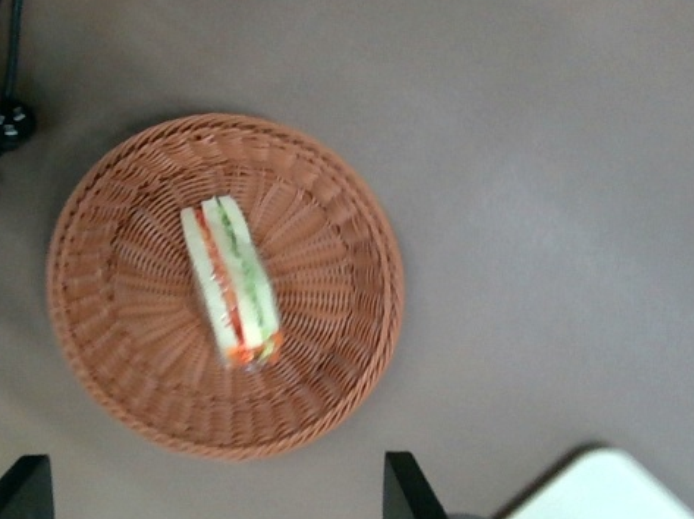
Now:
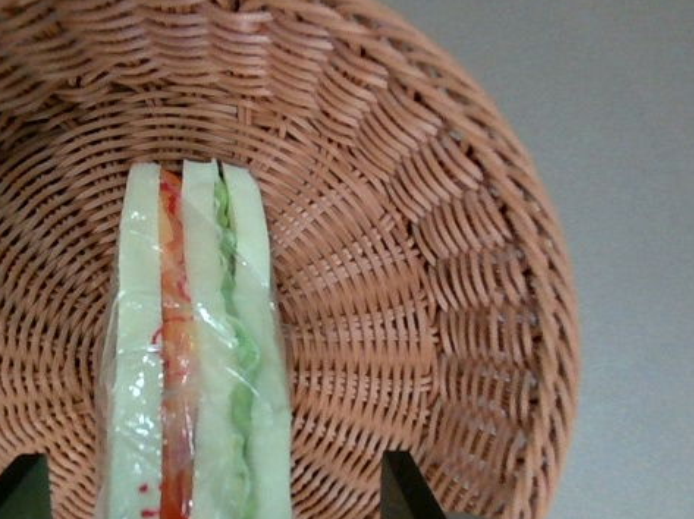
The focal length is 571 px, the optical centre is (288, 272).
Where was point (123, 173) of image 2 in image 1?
[178, 215]
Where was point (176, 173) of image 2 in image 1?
[200, 208]
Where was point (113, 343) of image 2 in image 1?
[199, 283]
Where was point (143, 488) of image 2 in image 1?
[223, 319]
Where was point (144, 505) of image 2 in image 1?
[225, 323]
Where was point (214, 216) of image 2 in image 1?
[221, 221]
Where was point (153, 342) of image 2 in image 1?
[212, 277]
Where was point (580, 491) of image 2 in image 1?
[444, 289]
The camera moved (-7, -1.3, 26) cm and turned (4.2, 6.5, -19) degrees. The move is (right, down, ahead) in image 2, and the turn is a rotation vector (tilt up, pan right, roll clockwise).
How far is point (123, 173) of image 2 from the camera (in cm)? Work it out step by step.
Same point in image 1: (178, 215)
Lens distortion: small
With the camera's turn undone = (178, 215) rotated by (-4.2, -6.5, 19) degrees = (130, 211)
Parallax in y = 211 − 173 = 38 px
Pixels from centre = 211 − 272 = -61 px
Depth = (focal length × move down − pixels from centre × move ahead) ÷ parallax = (571 × (-1.3) − (-61) × 26) ÷ 38 = (-742.3 − (-1586)) ÷ 38 = 843.7 ÷ 38 = 22.2 cm
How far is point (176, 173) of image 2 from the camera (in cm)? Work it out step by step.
Same point in image 1: (200, 208)
Lens distortion: small
With the camera's turn undone = (200, 208) rotated by (-4.2, -6.5, 19) degrees = (154, 212)
Parallax in y = 212 − 173 = 39 px
Pixels from centre = 212 − 272 = -60 px
Depth = (focal length × move down − pixels from centre × move ahead) ÷ parallax = (571 × (-1.3) − (-60) × 26) ÷ 39 = (-742.3 − (-1560)) ÷ 39 = 817.7 ÷ 39 = 21.0 cm
